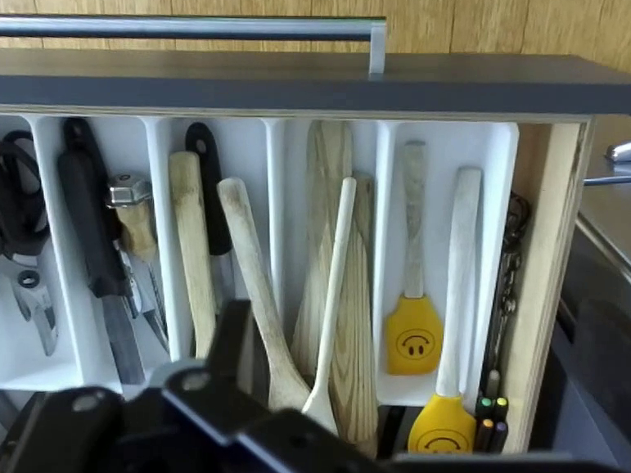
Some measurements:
the black knife at (94,222) to point (28,29) straight line (centimeters) = 16.4
the black knife at (94,222) z-depth (centimeters) = 51.1
point (586,36) z distance from camera (centimeters) = 115.2
point (582,111) depth from viewpoint (centimeters) = 39.2
proximity winner point (298,270) vs point (28,29) = point (28,29)
3D dist point (586,36) to point (317,254) (centimeters) = 89.5
point (317,254) observed depth (centimeters) = 52.2
